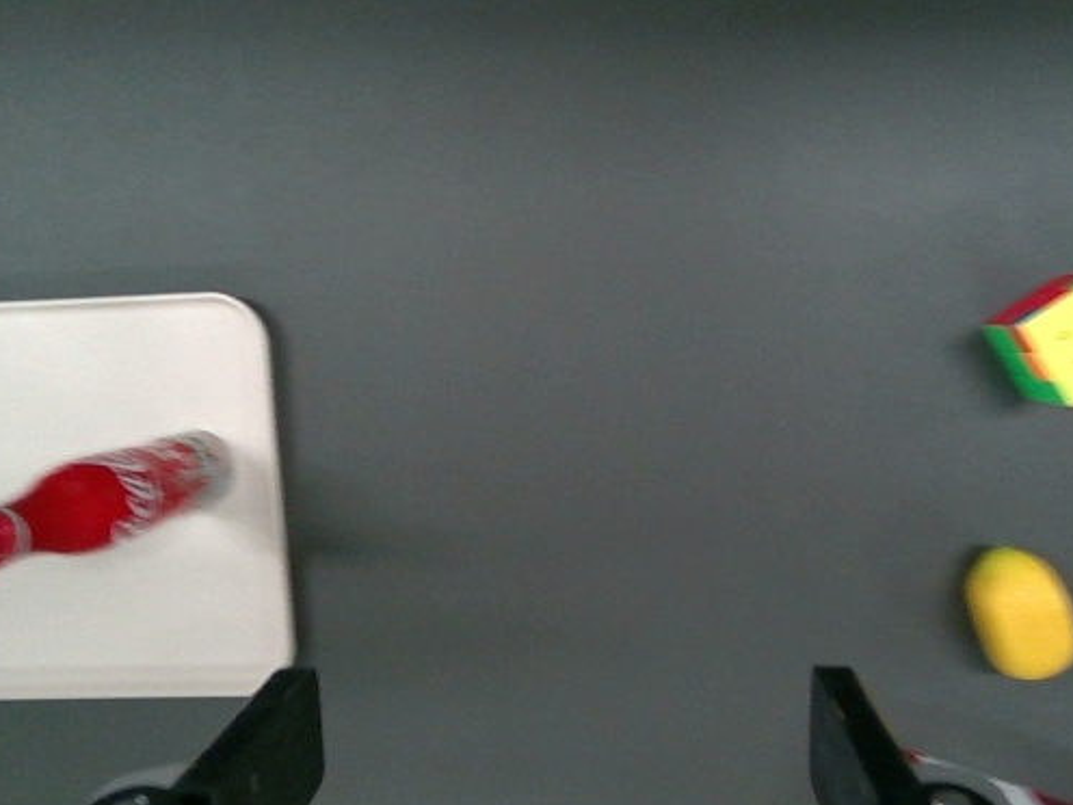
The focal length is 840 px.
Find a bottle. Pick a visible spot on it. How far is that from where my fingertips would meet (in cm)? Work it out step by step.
Where the fingertips would meet: at (557, 683), depth ~ 15.5 cm
Bottle: at (96, 503), depth ~ 42.7 cm
Forward = object depth - fingertip depth = 42.7 - 15.5 = 27.2 cm
Right of the fingertips ~ -25.5 cm
Down from the fingertips ~ 0.2 cm
Distance = sqrt(forward**2 + right**2 + down**2) = sqrt(27.2**2 + (-25.5)**2 + 0.2**2) = 37.3 cm
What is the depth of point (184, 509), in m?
0.552
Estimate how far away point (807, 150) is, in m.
0.517
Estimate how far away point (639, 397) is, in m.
0.535
